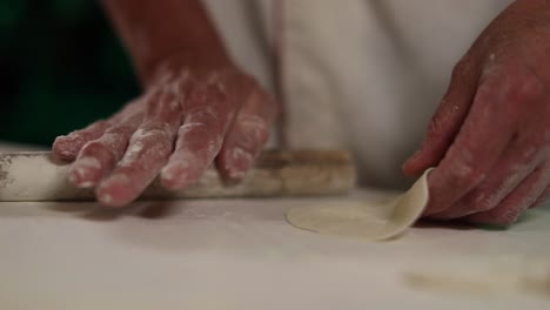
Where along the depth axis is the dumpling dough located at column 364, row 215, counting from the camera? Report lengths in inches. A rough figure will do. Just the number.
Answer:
21
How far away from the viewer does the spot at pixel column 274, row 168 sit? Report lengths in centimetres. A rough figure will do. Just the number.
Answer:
60
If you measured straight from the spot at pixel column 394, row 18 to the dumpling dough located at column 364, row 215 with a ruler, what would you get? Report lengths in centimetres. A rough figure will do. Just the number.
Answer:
20
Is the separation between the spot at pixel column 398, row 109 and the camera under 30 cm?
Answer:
no
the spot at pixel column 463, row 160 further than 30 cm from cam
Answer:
yes
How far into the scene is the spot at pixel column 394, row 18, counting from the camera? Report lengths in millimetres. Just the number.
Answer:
691
